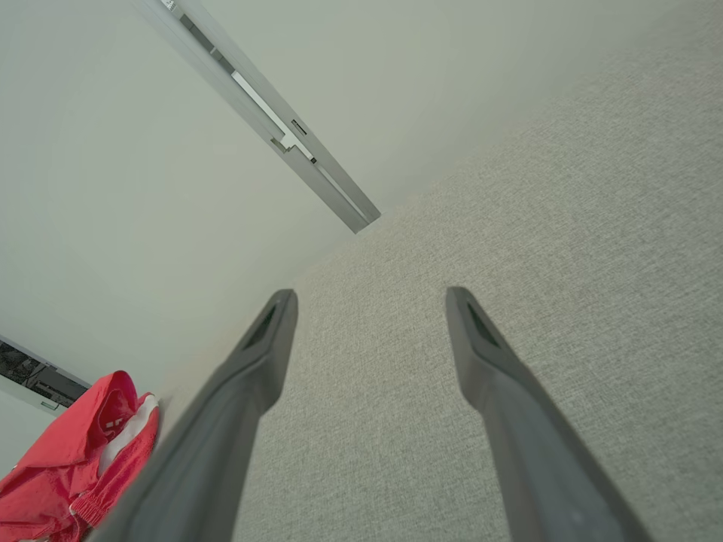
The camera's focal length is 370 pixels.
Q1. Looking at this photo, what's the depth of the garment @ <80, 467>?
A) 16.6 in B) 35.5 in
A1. A

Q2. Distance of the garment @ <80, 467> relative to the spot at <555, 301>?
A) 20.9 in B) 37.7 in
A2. A

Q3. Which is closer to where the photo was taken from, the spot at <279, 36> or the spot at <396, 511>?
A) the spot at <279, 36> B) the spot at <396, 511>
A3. B

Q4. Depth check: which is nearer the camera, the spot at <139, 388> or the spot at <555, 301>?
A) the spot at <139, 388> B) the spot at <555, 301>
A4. B

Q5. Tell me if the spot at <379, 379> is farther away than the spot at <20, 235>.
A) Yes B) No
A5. B

